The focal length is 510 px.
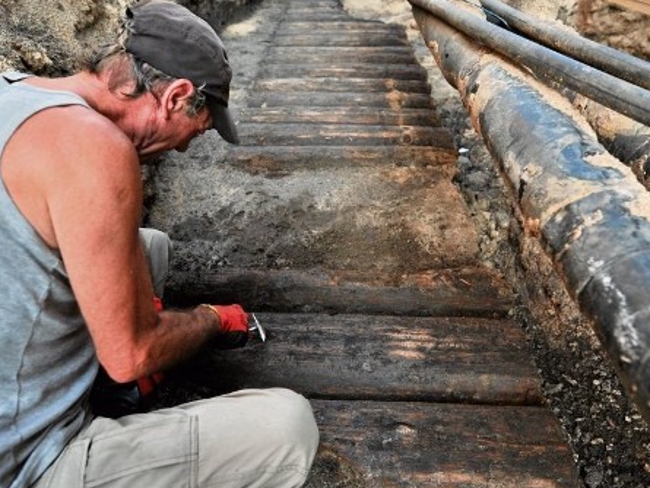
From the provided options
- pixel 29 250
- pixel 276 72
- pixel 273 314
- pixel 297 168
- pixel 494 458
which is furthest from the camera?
pixel 276 72

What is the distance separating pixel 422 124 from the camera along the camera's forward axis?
4136 mm

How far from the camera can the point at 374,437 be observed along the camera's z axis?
1.84m

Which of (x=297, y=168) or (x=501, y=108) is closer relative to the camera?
(x=501, y=108)

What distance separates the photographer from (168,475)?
1.48m

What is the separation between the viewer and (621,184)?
1254mm

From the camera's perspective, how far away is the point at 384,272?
2.73m

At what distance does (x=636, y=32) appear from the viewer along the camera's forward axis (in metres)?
6.42

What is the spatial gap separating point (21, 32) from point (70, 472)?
6.80ft

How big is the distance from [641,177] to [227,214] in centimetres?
222

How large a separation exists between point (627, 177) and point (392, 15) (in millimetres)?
7514

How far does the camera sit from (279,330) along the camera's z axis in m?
2.27

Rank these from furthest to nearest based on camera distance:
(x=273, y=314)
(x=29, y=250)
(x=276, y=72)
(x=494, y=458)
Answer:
1. (x=276, y=72)
2. (x=273, y=314)
3. (x=494, y=458)
4. (x=29, y=250)

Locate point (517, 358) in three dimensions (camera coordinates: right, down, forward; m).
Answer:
(0.81, 0.48, 2.16)

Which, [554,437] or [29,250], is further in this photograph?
[554,437]

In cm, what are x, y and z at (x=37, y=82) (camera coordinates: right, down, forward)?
(-83, -46, 143)

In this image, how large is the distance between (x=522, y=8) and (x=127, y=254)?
3.12m

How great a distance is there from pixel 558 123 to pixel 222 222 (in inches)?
79.4

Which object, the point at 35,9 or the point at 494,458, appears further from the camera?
the point at 35,9

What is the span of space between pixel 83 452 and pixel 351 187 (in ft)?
7.72

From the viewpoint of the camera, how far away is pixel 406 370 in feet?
6.91

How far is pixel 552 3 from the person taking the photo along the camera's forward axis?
3.25 meters

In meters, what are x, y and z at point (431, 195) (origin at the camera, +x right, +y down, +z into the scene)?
(0.70, -0.32, 3.32)
